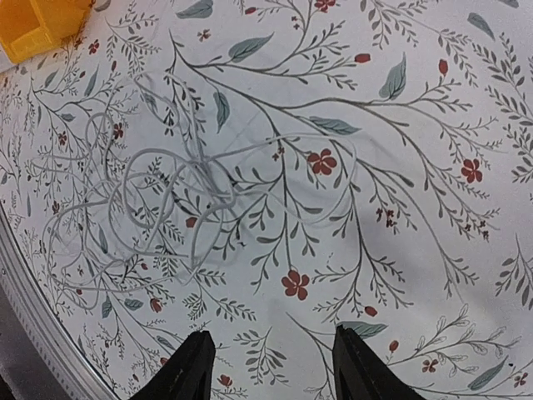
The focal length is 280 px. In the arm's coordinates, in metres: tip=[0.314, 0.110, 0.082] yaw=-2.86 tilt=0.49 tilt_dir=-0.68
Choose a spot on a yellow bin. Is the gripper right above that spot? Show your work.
Yellow bin: at (47, 25)
Spot straight below the gripper: (306, 278)
Gap right in the image: about -0.223 m
Gap up in the image: about 0.216 m
Image right, in the arm's axes = (cos(yaw), sin(yaw)) = (cos(-2.86), sin(-2.86)) = (-0.961, -0.278)
Image up, in the arm's axes = (-sin(yaw), cos(yaw)) = (0.278, -0.961)
Move = gap right * image right + gap up * image up = -0.223 * (-0.961, -0.278) + 0.216 * (0.278, -0.961) = (0.274, -0.146) m
Goal = tip + move = (0.314, 0.110) + (0.274, -0.146) = (0.588, -0.036) m
Length of the move = sqrt(0.274^2 + (-0.146)^2) = 0.310 m
Lined up (within 0.02 m)? 0.310 >= 0.02, so no
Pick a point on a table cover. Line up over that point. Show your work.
Table cover: at (420, 257)
Spot straight below the gripper: (306, 278)
Gap right in the image: about 0.068 m
Gap up in the image: about 0.013 m
Image right, in the arm's axes = (cos(yaw), sin(yaw)) = (cos(-2.86), sin(-2.86)) = (-0.961, -0.278)
Image up, in the arm's axes = (-sin(yaw), cos(yaw)) = (0.278, -0.961)
Move = gap right * image right + gap up * image up = 0.068 * (-0.961, -0.278) + 0.013 * (0.278, -0.961) = (-0.062, -0.031) m
Goal = tip + move = (0.314, 0.110) + (-0.062, -0.031) = (0.252, 0.079) m
Length of the move = sqrt((-0.062)^2 + (-0.031)^2) = 0.069 m
Lined up to begin with (within 0.02 m)? 0.069 >= 0.02, so no
